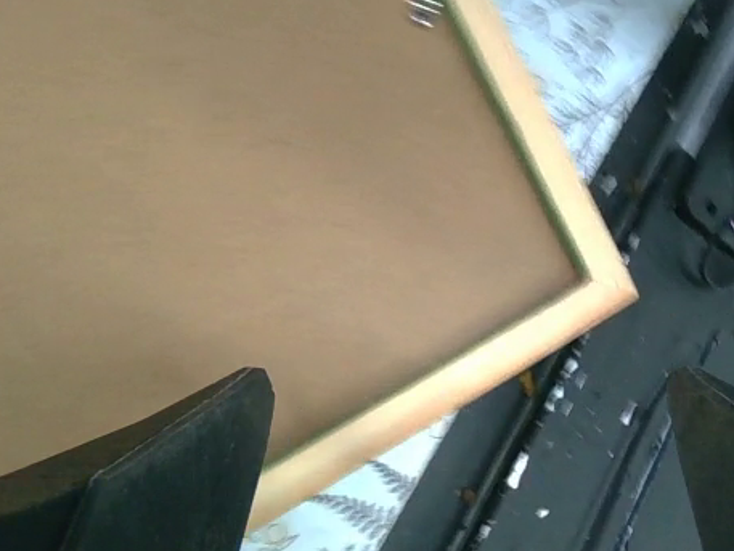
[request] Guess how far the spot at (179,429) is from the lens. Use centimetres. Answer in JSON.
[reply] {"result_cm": 11}
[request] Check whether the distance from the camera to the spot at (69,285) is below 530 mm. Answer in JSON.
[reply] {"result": true}
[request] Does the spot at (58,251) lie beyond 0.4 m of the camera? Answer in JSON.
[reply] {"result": false}
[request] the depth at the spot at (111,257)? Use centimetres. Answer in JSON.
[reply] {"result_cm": 25}
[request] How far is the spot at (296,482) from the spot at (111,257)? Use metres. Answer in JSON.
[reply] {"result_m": 0.10}
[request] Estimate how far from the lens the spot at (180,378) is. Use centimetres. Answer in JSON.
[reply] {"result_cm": 25}
